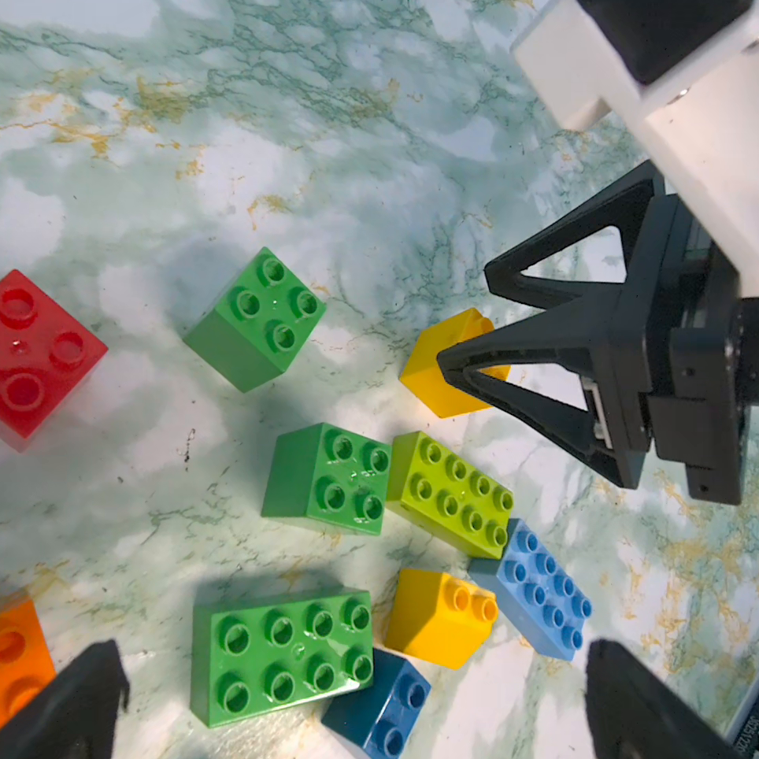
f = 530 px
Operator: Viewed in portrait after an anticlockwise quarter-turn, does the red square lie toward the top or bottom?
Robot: Bottom
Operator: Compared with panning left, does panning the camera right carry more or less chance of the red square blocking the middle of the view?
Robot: Less
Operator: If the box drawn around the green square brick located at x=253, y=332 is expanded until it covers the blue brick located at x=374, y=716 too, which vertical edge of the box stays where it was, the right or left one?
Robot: Left
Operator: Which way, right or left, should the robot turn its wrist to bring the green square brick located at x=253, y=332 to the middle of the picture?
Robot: Left
